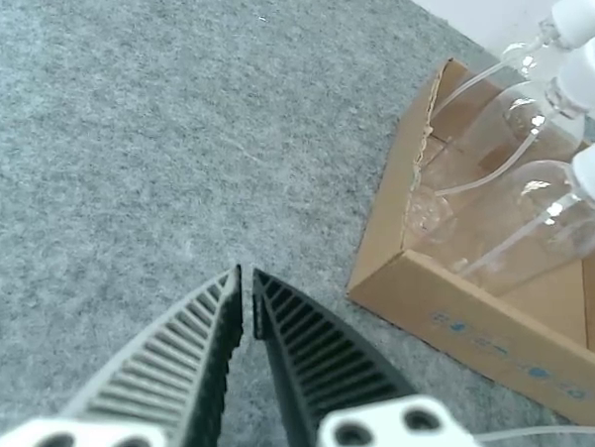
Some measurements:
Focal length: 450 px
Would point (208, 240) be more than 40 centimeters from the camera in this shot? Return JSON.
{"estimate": false}
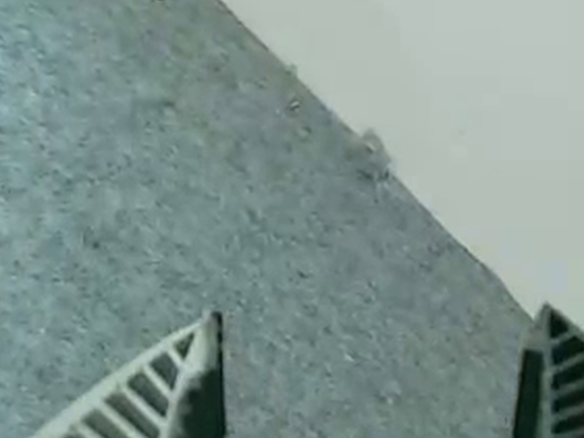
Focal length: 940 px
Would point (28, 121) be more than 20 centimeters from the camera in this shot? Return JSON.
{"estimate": true}
